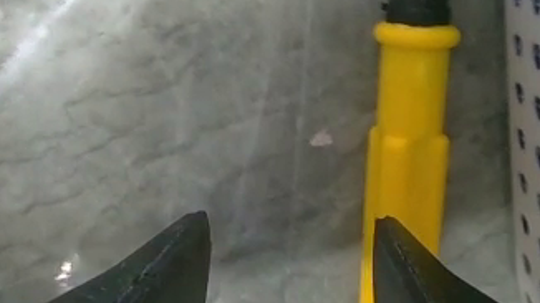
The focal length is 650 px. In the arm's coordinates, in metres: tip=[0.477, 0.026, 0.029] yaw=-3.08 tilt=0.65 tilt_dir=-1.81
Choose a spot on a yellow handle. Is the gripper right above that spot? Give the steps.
Yellow handle: at (406, 141)
Going straight down, the gripper lands at: (277, 209)
Offset right in the image: about 0.027 m
Offset up in the image: about 0.020 m
Image right, in the arm's axes = (cos(yaw), sin(yaw)) = (cos(-3.08), sin(-3.08)) = (-0.998, -0.062)
Image up, in the arm's axes = (-sin(yaw), cos(yaw)) = (0.062, -0.998)
Move = offset right * image right + offset up * image up = 0.027 * (-0.998, -0.062) + 0.020 * (0.062, -0.998) = (-0.026, -0.022) m
Target = tip + move = (0.477, 0.026) + (-0.026, -0.022) = (0.451, 0.004) m
Distance to move = sqrt((-0.026)^2 + (-0.022)^2) = 0.034 m
Lined up (within 0.02 m)? 0.034 >= 0.02, so no
